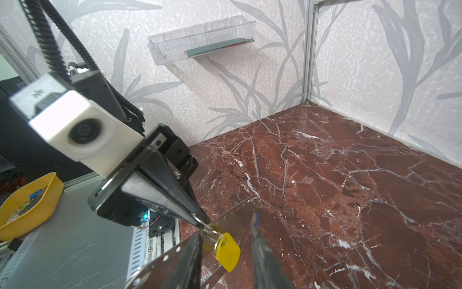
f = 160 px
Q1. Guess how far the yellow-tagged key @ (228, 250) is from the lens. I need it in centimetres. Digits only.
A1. 13.5

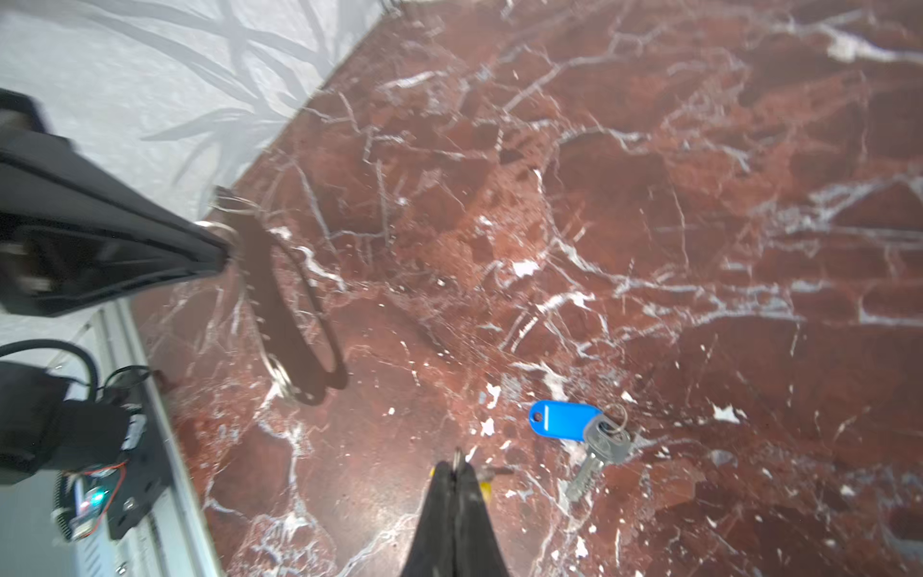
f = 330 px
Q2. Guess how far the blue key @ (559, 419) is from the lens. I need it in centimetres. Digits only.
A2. 21.7

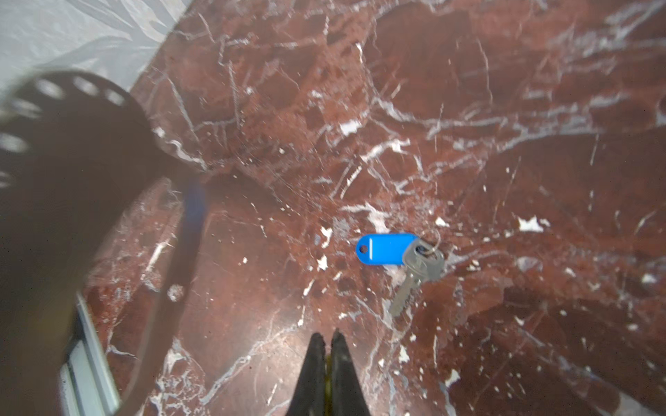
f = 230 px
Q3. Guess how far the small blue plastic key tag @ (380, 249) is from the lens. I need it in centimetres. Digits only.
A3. 17.6

